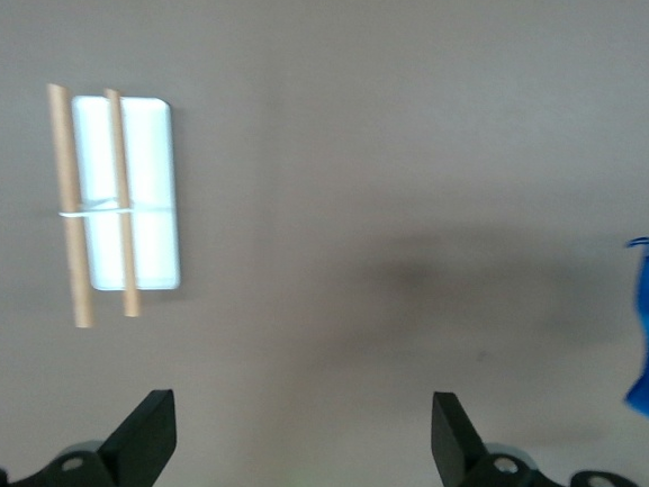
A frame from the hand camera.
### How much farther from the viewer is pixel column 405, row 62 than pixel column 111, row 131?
I'd say 0.12 m.

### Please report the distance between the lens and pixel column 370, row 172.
Approximately 0.59 m.

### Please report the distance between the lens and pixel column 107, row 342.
Roughly 0.59 m.

